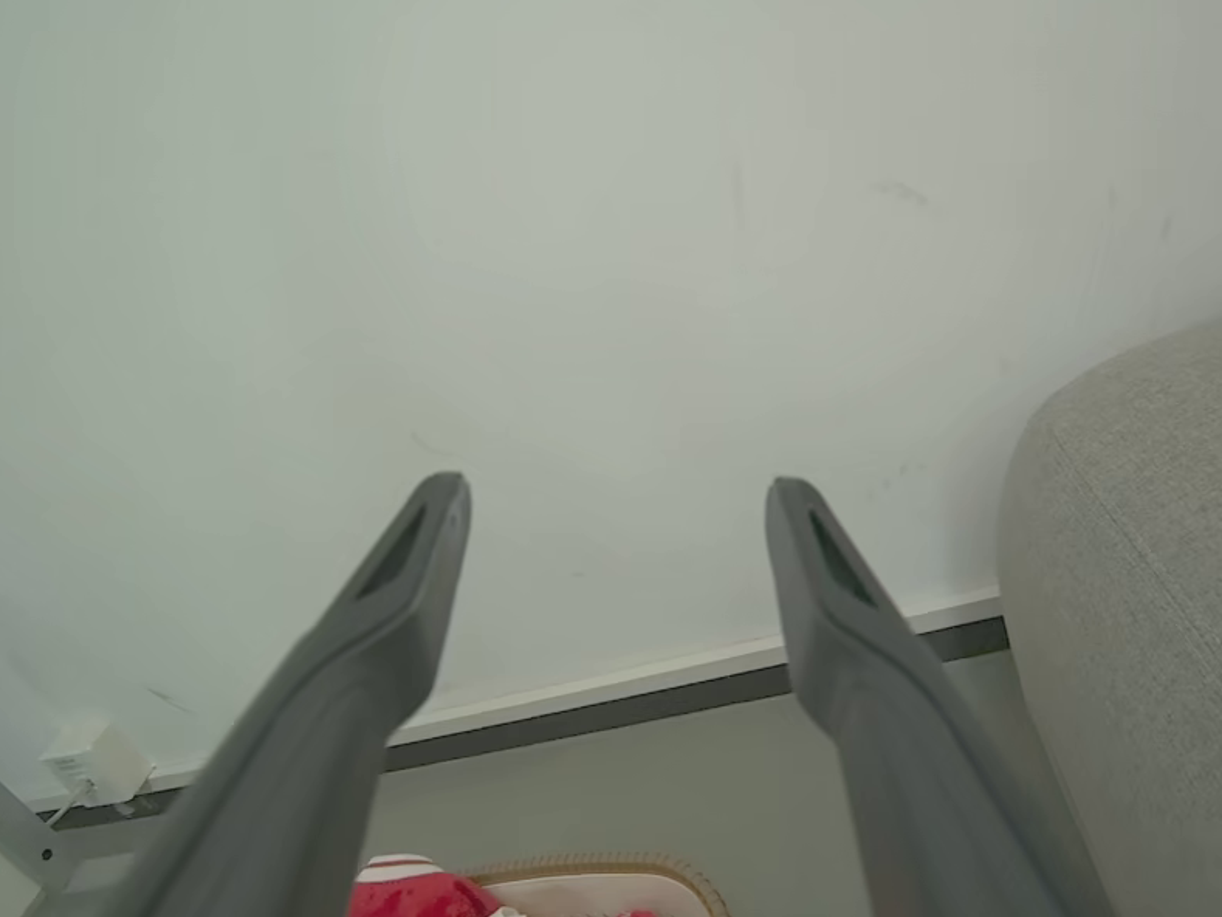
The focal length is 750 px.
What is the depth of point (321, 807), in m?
0.07
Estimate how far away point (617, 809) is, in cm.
71.6
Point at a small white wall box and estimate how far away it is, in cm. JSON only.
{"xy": [90, 756], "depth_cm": 87.3}
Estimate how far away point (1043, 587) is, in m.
0.39
